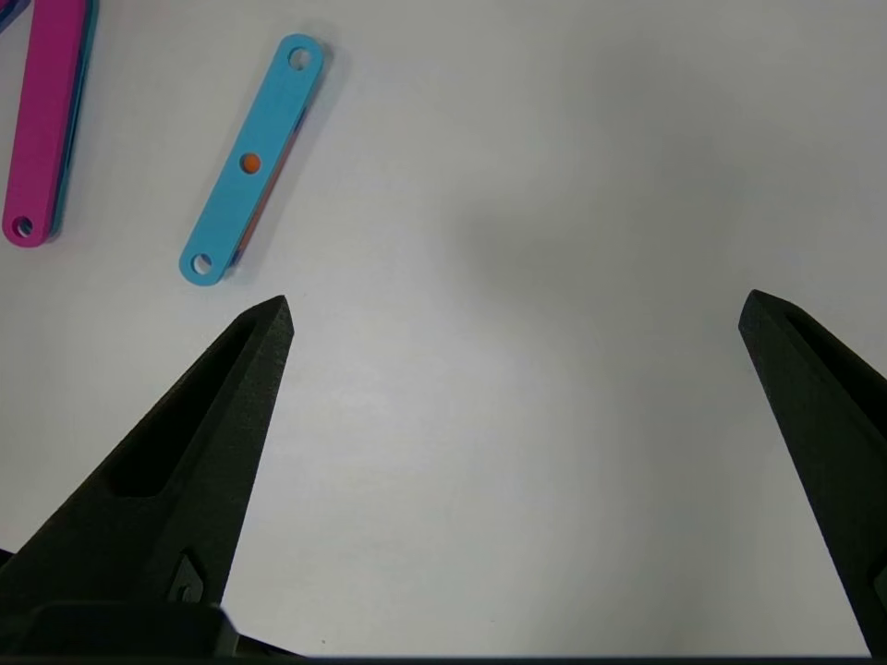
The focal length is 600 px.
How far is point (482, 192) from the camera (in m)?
0.277
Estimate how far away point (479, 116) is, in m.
0.273
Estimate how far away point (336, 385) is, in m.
0.288
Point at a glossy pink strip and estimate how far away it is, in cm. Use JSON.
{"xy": [56, 26], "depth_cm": 25.9}
